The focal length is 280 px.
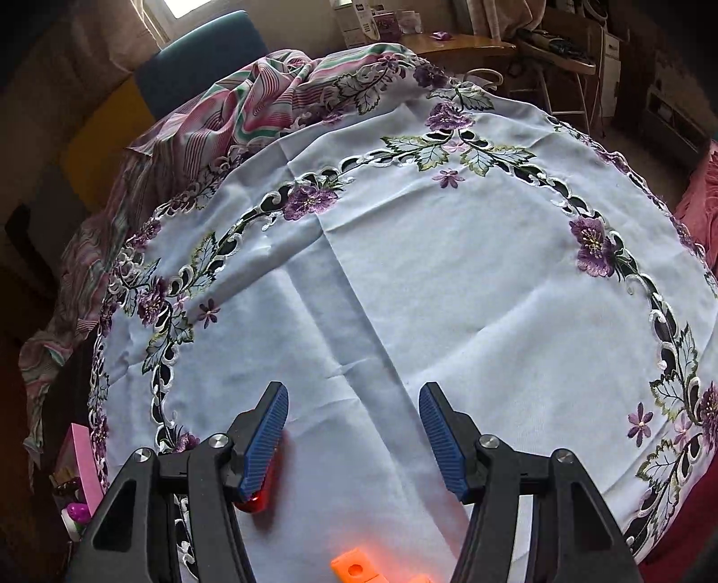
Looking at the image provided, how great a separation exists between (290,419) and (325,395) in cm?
3.0

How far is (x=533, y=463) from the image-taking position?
0.068 metres

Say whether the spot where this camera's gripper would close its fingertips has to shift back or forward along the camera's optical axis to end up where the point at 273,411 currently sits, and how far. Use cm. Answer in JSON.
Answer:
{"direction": "back", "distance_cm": 3.4}

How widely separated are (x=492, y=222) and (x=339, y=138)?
0.672ft

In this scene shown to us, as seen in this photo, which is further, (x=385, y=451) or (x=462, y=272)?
(x=462, y=272)

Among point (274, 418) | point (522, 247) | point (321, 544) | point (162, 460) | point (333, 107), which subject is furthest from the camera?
point (333, 107)

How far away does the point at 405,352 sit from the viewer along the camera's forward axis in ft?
0.562

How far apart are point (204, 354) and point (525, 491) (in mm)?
248

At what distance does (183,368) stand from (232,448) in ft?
0.638

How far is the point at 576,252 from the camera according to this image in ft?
0.525

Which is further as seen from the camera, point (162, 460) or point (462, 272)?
point (462, 272)

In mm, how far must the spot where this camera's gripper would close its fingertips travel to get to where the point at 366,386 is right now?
42

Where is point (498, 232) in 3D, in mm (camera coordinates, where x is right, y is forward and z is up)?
(115, 189, 64)

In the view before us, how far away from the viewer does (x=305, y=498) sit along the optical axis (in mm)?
145

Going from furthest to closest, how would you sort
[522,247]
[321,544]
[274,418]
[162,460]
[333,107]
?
[333,107]
[522,247]
[321,544]
[274,418]
[162,460]

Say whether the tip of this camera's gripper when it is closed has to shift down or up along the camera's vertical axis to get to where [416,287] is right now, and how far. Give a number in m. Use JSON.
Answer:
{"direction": "up", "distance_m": 0.055}

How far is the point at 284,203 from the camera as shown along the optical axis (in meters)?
0.273

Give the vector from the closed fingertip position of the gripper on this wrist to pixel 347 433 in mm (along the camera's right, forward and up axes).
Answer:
(-4, 30, -38)

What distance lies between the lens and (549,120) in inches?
9.10

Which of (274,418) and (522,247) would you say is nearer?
(274,418)

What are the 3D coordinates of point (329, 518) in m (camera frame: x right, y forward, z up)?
(-0.014, 0.136, -0.126)

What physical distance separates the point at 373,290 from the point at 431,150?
18.1 centimetres

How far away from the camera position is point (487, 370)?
0.151 metres

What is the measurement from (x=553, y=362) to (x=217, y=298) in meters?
0.278

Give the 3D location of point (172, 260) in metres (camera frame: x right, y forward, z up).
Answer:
(-0.235, 0.300, 0.069)

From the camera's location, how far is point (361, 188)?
25.0 cm

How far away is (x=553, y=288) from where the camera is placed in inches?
6.21
